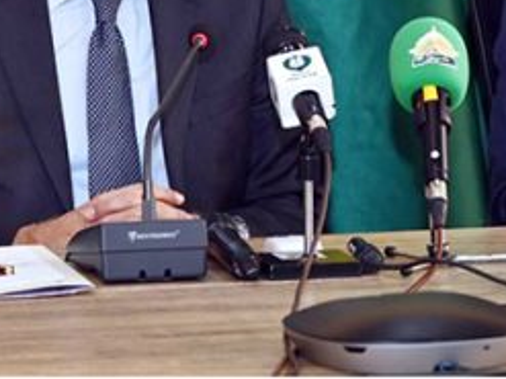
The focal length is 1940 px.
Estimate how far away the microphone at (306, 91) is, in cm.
266.8
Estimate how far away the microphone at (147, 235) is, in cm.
279.7
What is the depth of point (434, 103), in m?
2.729
